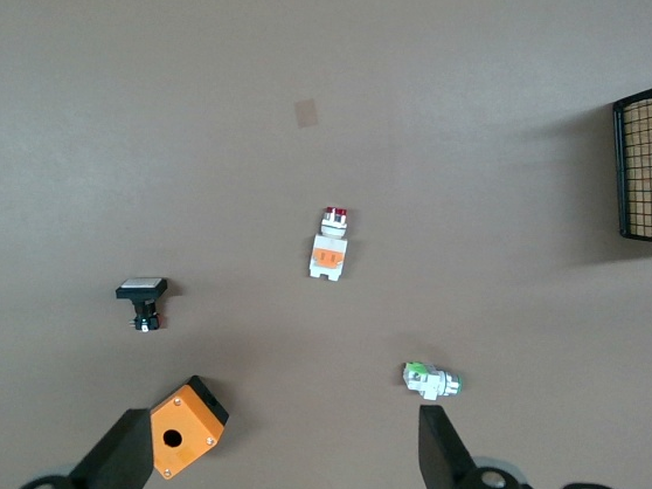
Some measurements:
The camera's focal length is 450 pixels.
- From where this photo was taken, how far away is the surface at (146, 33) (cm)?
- Approximately 51.2 centimetres.
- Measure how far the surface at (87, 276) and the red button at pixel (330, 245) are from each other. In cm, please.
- ~30.2 centimetres
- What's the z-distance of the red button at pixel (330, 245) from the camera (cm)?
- I'd say 51.5 centimetres.
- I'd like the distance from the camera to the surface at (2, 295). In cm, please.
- The camera is 55.1 centimetres from the surface at (2, 295).
